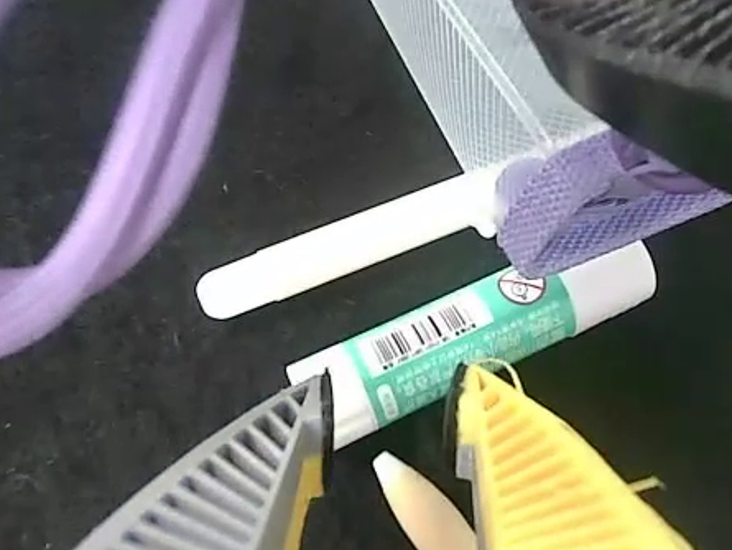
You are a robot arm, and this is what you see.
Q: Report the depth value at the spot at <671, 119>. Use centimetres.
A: 9.3 centimetres
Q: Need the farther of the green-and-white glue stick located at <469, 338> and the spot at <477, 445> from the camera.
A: The green-and-white glue stick located at <469, 338>
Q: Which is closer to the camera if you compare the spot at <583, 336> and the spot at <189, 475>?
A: The spot at <189, 475>
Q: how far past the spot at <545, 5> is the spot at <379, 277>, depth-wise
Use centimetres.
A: 8.0 centimetres
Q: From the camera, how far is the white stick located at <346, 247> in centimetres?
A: 19.1 centimetres
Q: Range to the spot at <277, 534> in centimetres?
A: 10.1 centimetres
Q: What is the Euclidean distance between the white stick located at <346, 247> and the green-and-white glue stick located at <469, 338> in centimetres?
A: 3.9 centimetres
